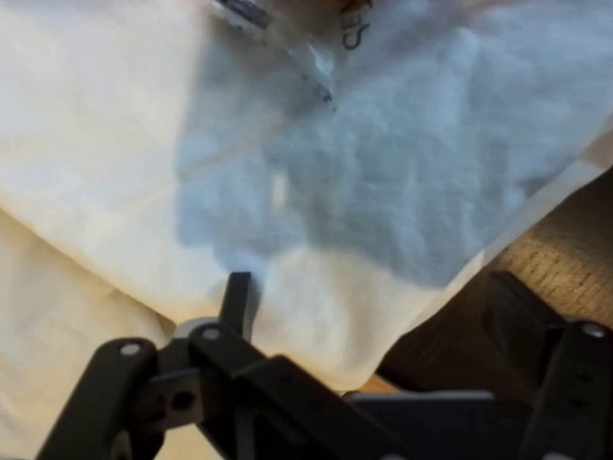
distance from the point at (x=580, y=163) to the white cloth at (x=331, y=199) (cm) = 7.0
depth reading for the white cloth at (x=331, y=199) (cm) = 14.7
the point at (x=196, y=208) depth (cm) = 15.4
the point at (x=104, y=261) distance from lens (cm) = 15.4
